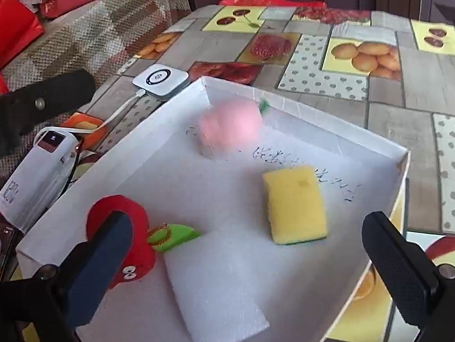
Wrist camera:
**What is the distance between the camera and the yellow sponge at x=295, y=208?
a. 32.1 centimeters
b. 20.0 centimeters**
b.

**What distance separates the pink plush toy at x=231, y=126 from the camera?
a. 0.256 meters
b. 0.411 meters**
a.

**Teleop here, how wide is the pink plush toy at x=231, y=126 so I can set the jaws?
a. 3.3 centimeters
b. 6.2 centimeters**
b.

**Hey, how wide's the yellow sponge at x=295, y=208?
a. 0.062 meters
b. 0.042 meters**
b.

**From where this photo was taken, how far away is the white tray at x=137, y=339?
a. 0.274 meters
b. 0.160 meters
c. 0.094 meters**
b.

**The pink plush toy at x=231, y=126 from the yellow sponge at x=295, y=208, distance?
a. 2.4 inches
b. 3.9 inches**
b.

